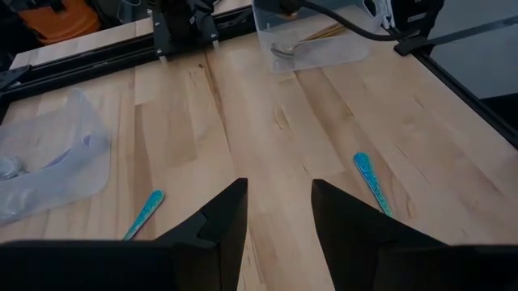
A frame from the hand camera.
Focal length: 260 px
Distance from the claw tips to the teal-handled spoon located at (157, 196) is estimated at 0.276 meters.
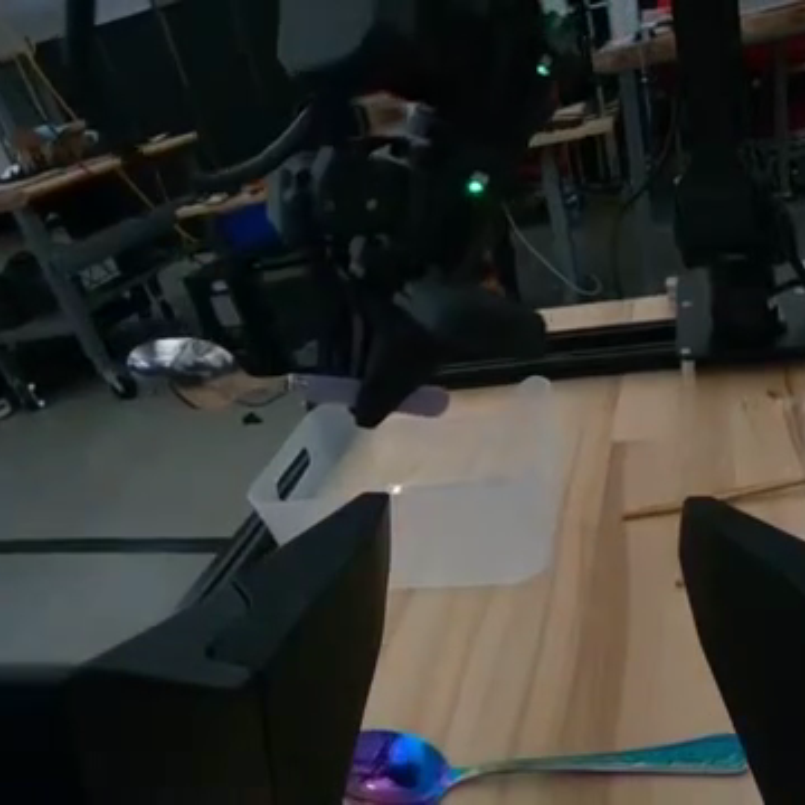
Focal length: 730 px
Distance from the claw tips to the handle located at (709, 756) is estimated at 0.279 meters.
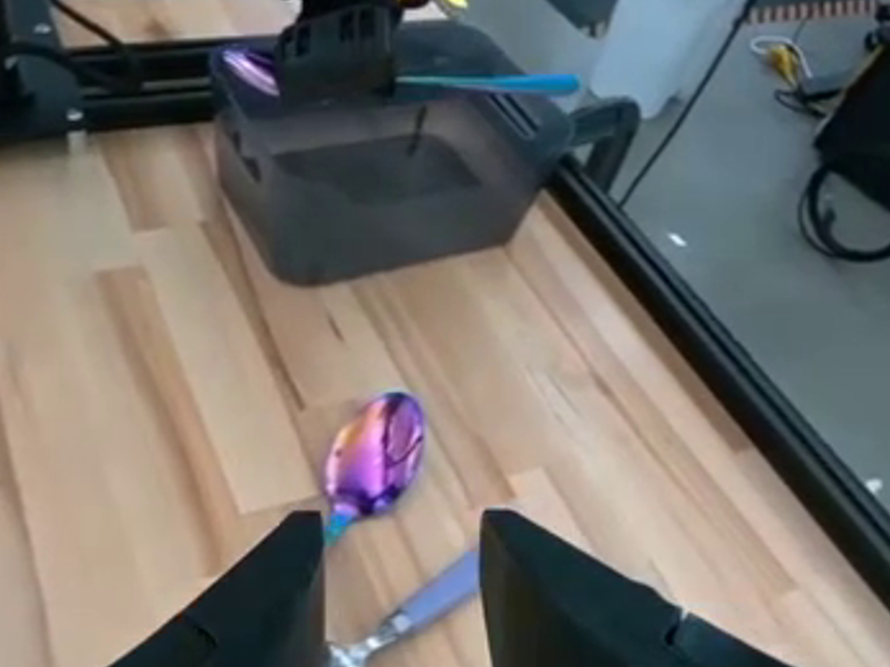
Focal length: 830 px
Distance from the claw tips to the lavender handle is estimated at 0.279 meters.
